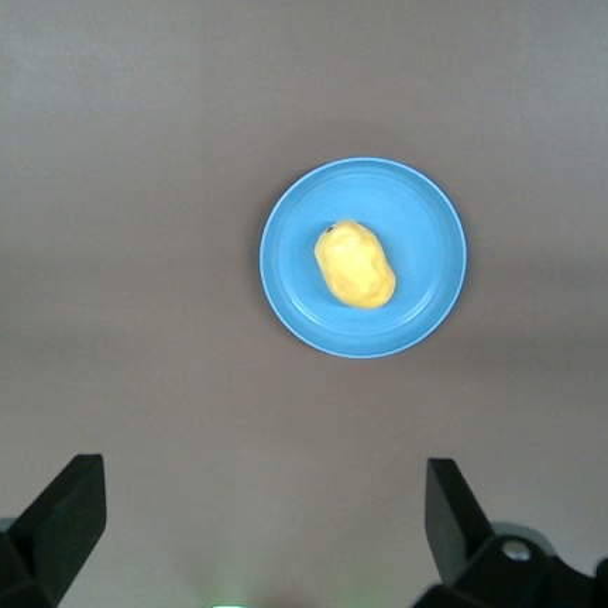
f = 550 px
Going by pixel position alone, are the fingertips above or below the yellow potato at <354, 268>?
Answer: below
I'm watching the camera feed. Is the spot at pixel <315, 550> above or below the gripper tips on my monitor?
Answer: below
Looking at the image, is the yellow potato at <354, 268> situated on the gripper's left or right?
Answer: right
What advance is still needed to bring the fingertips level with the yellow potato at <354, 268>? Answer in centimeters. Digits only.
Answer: 34.4
